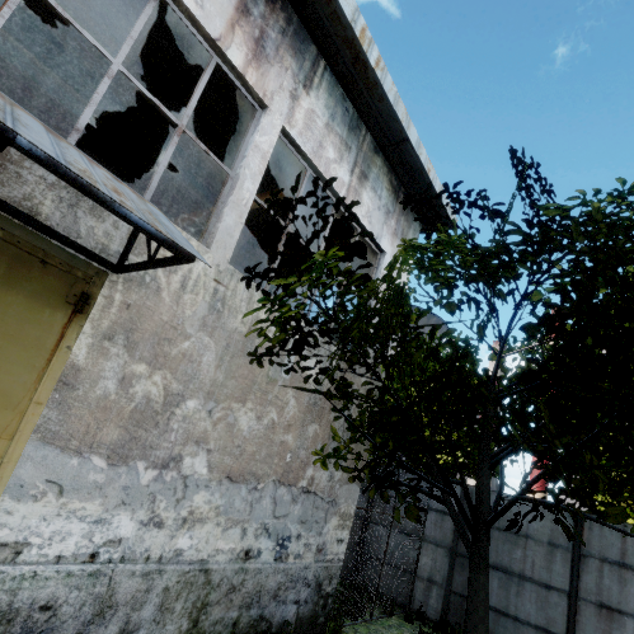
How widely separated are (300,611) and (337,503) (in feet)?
6.39

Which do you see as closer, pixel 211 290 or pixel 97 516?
pixel 97 516

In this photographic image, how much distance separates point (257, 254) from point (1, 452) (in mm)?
11100

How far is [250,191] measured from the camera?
250 inches

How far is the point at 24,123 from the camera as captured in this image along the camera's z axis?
326 centimetres

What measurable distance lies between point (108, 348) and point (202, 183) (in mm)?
9127

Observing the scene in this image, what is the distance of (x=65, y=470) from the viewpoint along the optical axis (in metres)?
4.29

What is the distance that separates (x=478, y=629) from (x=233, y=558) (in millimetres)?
3477

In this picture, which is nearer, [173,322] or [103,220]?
[103,220]

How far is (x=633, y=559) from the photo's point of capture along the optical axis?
8.53 meters

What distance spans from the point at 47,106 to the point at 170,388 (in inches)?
416

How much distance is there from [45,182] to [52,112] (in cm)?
908

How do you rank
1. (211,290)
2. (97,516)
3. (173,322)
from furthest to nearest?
(211,290) → (173,322) → (97,516)

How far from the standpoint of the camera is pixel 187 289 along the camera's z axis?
5.47 meters

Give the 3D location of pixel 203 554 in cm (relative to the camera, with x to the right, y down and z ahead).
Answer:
(-157, 334, 554)

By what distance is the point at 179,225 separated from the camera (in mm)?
11803

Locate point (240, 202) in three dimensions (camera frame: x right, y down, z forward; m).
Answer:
(-1.11, -1.66, 6.19)

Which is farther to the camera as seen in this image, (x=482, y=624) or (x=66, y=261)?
(x=482, y=624)

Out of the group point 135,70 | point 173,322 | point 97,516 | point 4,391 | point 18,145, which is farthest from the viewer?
point 135,70

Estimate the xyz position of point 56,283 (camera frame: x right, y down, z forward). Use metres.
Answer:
(-2.64, -0.31, 4.28)

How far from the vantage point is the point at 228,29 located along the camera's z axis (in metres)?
6.09

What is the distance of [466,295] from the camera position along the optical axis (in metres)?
5.11

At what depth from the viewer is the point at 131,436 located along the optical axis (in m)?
4.83
